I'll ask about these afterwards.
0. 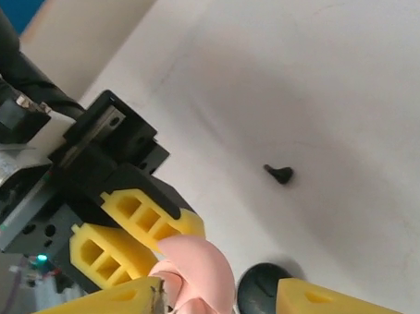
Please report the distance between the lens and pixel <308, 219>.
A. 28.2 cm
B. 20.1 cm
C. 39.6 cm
A.
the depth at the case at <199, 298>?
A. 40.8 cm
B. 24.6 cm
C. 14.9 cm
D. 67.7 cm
C.
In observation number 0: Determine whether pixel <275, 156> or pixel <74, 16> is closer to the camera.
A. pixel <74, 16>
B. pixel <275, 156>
B.
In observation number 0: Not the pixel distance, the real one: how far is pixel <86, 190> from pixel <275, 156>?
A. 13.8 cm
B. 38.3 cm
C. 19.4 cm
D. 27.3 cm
C.
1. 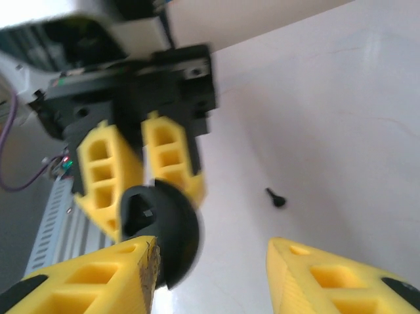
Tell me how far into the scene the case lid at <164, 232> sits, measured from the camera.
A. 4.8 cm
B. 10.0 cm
B.
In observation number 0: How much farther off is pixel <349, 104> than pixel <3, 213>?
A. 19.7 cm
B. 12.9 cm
B.
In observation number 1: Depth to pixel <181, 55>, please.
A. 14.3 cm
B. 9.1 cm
A.
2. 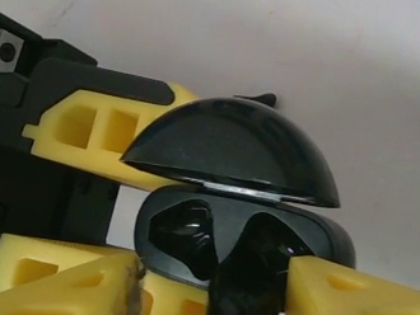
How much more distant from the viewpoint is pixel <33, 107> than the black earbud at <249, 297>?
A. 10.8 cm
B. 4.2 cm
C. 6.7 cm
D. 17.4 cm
B.
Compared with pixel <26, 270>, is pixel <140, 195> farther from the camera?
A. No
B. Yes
B.
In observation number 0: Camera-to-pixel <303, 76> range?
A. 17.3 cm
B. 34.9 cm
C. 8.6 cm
B.
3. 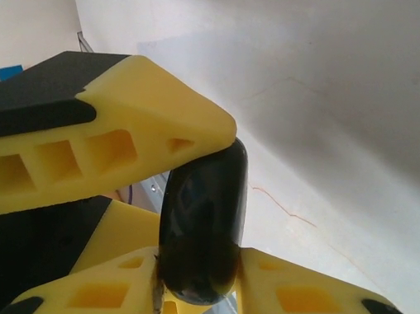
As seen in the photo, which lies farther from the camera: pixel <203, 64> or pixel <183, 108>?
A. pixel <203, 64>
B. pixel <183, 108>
A.
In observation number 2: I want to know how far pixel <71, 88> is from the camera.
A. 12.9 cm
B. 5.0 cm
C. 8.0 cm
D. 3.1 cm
A.
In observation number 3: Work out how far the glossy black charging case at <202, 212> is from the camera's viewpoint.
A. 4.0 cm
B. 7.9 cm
B.
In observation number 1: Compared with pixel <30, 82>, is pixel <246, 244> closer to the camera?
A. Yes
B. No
A.
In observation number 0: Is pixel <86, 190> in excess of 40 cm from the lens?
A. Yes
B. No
B.
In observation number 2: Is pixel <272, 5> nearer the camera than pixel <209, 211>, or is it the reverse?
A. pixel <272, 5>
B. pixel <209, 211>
B.
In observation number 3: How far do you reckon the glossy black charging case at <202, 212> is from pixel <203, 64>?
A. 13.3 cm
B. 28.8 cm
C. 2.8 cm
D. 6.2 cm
A.
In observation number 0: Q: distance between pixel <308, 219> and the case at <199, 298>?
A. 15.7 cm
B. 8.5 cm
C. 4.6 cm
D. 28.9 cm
A.
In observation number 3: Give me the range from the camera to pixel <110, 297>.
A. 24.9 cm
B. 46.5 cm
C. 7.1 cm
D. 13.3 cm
C.
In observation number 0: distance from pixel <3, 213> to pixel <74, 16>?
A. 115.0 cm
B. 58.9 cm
B.
